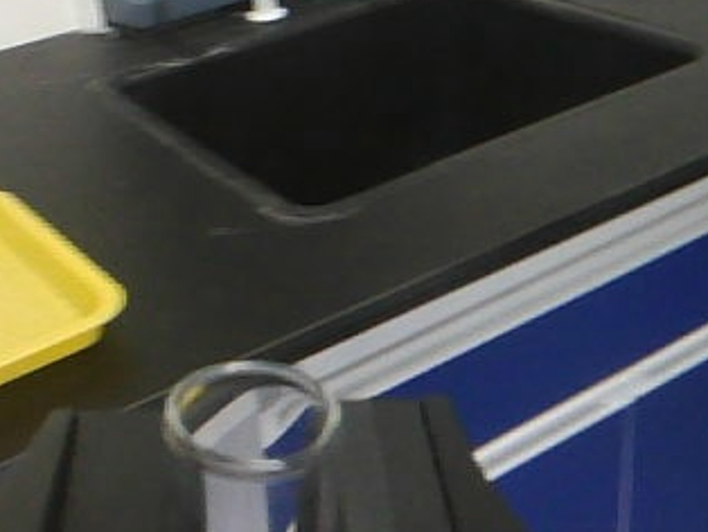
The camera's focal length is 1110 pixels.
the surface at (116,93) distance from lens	1.187 m.
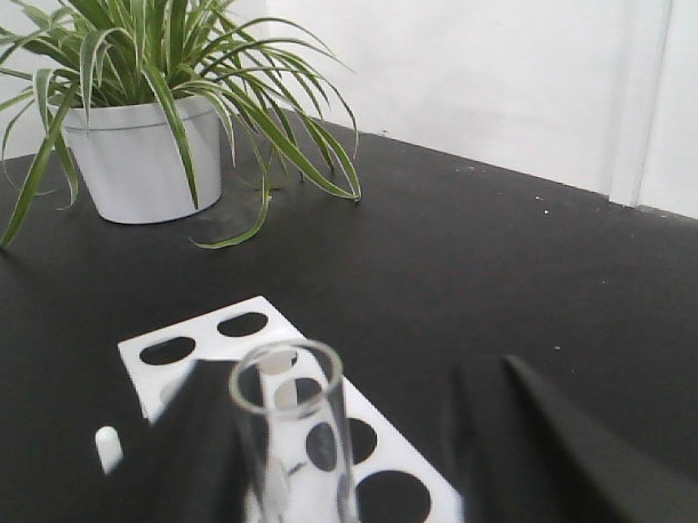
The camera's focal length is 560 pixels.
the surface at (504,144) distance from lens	0.716 m.
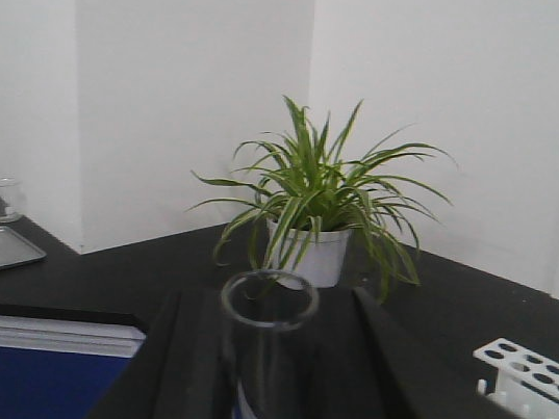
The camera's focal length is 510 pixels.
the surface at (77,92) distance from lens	1.007 m.
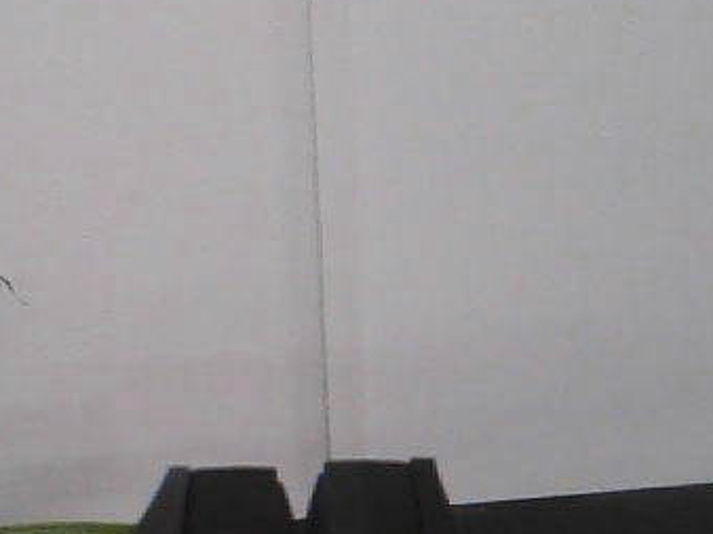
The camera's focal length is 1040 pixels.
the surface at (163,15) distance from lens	0.656 m.
